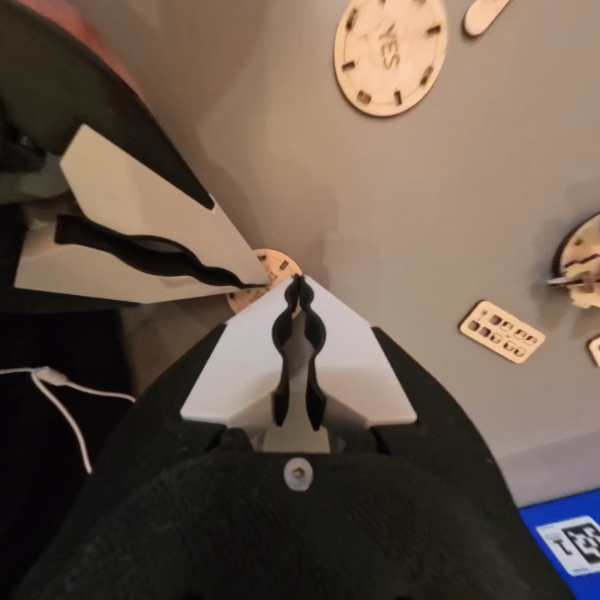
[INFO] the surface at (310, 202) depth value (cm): 15
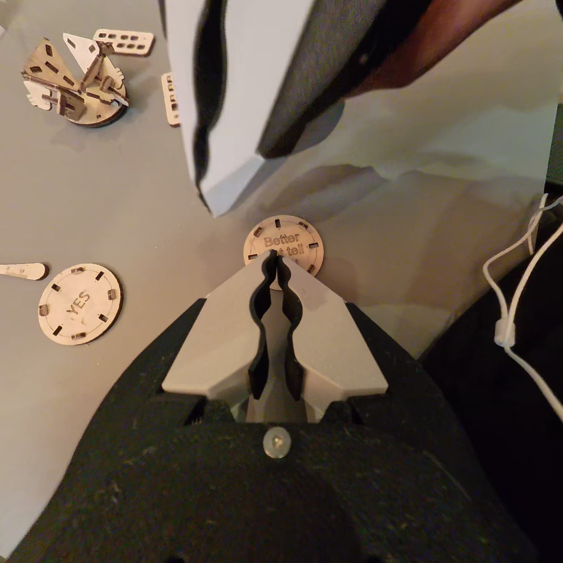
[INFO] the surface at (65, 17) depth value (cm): 22
